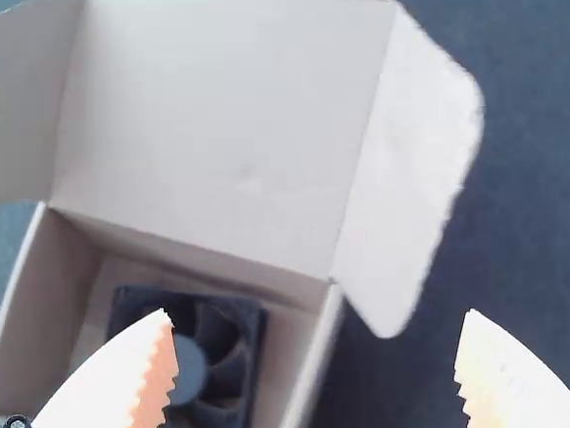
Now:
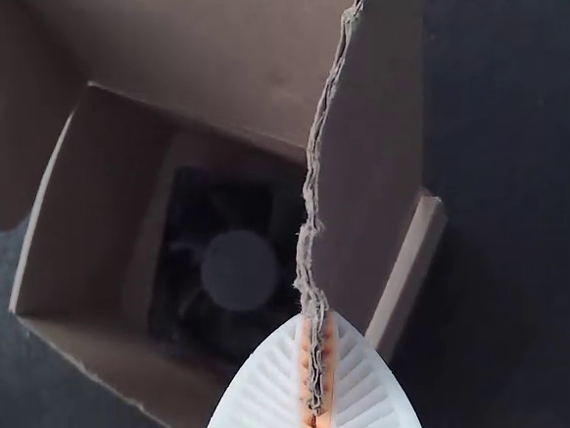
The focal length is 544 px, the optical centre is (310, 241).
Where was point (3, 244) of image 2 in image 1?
out of view
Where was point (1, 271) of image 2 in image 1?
out of view
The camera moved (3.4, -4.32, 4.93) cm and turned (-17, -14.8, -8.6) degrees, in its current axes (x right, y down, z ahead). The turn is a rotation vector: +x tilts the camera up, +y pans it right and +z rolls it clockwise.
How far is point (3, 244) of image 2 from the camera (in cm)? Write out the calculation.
Same point in image 1: out of view, so can't triangulate
Depth ≈ 35.8 cm
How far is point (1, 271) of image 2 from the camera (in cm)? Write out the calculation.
Same point in image 1: out of view, so can't triangulate
Depth ≈ 35.8 cm
